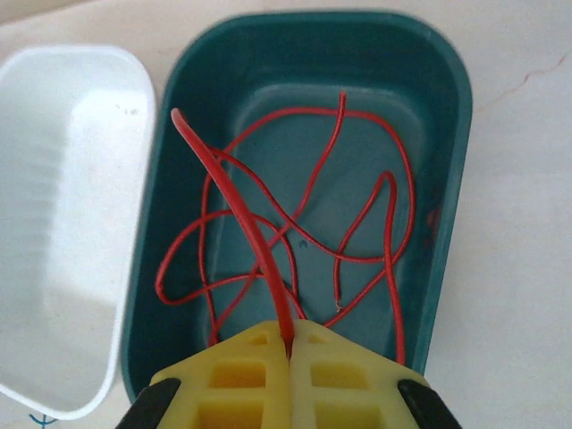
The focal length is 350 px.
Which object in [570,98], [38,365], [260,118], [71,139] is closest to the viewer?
[570,98]

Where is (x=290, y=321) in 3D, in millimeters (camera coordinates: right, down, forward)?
(1, 25, 81)

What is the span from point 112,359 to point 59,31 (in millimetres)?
312

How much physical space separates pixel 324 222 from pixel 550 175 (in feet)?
0.424

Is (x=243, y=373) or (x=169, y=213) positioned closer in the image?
(x=243, y=373)

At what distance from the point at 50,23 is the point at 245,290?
0.326 m

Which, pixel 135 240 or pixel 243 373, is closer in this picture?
pixel 243 373

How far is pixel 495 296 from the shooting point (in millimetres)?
199

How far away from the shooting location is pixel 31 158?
293 millimetres

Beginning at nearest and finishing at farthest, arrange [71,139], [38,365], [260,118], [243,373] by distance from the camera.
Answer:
1. [243,373]
2. [260,118]
3. [38,365]
4. [71,139]

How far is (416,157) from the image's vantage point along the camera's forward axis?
0.697 feet

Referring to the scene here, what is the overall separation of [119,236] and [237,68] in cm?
17.0

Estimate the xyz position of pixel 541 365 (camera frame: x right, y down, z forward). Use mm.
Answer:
(141, 82, 190)

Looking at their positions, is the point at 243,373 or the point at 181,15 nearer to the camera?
the point at 243,373

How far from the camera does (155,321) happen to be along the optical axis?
224 mm

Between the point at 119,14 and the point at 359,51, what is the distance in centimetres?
23.9

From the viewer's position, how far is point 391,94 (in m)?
0.215

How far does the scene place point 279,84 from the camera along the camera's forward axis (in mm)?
240

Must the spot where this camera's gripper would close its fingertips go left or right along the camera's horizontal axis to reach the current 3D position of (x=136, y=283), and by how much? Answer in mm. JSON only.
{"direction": "left", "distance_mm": 89}

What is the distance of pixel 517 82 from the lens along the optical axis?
19.9cm

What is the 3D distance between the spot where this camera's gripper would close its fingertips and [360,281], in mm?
137

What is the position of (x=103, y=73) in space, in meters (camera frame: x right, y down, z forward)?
(-0.135, -0.105, 0.259)

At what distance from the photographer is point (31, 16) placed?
1.151 ft

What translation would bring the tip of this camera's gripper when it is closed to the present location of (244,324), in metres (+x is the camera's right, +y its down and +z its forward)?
(-0.030, 0.045, 0.155)

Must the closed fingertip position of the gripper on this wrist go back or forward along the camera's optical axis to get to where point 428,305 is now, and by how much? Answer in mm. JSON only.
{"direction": "forward", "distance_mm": 57}

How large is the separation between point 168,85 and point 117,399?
0.839 feet

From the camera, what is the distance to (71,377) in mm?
262
